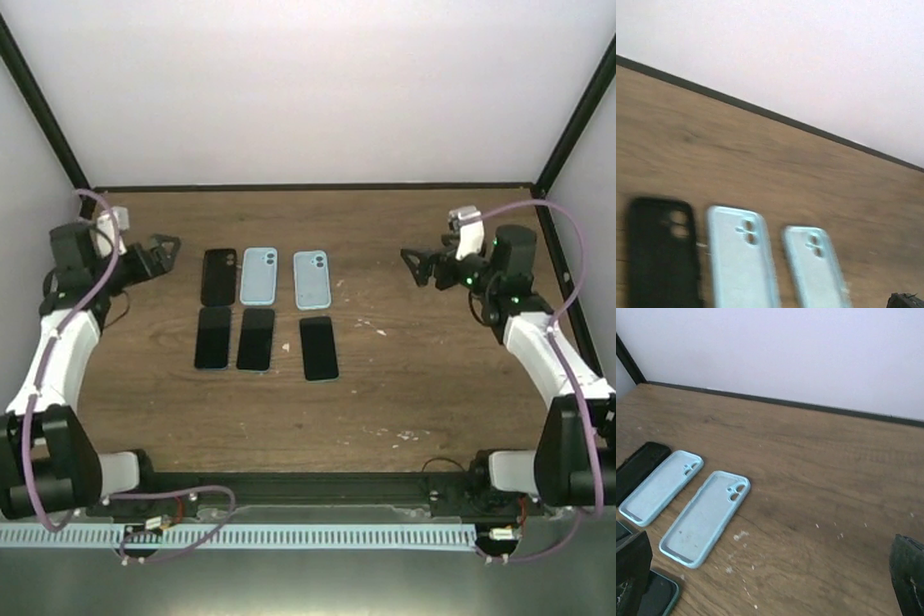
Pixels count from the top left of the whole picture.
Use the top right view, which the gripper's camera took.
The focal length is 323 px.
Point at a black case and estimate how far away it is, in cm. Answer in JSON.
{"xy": [661, 273], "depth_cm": 31.4}
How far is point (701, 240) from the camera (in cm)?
36.1
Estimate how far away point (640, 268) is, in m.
0.304
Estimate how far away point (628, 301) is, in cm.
28.5
